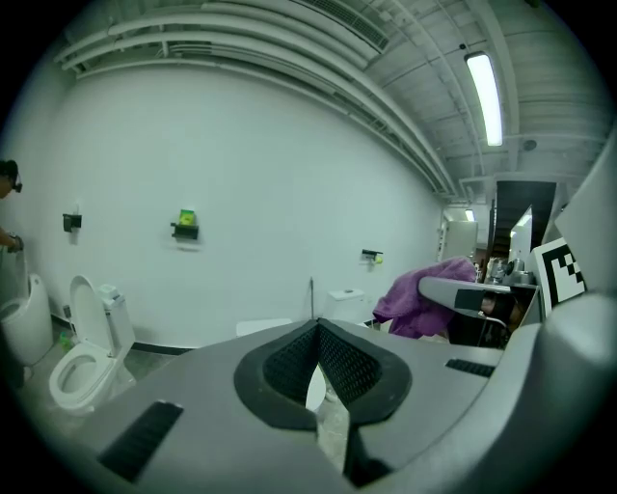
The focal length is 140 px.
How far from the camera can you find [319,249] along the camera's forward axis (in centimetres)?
135.1

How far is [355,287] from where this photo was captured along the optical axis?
1.670 meters

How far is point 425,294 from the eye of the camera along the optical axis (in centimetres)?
15.0

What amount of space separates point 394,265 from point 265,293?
185.3 cm

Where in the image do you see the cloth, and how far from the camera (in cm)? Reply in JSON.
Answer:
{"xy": [403, 294], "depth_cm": 17.1}

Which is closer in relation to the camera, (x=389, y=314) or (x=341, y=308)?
(x=389, y=314)

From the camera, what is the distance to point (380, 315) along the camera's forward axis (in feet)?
0.616

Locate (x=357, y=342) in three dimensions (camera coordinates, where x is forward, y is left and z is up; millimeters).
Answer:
(72, -24, -54)

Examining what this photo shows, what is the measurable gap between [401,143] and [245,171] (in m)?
1.962

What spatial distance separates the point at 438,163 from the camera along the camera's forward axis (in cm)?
154.8

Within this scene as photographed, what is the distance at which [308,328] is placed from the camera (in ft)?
0.310

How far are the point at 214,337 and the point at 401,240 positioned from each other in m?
2.578

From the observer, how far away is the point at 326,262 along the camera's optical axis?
1412 millimetres

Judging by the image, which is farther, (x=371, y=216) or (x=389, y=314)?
(x=371, y=216)

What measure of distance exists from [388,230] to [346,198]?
0.845 meters

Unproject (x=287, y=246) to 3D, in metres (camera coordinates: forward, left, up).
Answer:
(1.197, 0.217, 0.006)

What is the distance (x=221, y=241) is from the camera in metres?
0.944

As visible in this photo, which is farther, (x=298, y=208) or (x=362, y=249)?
(x=362, y=249)
